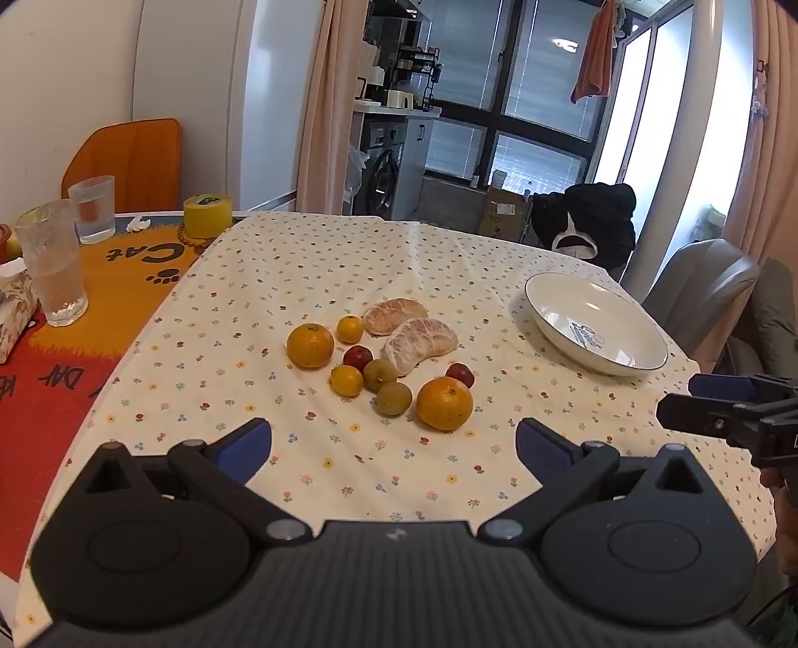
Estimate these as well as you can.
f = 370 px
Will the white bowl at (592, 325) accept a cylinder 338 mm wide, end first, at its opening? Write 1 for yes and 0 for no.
0
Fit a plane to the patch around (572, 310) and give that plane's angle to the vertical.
71 degrees
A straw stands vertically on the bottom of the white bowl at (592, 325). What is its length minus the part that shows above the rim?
33 mm
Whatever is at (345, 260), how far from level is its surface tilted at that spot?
0 degrees
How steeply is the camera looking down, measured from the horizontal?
34 degrees
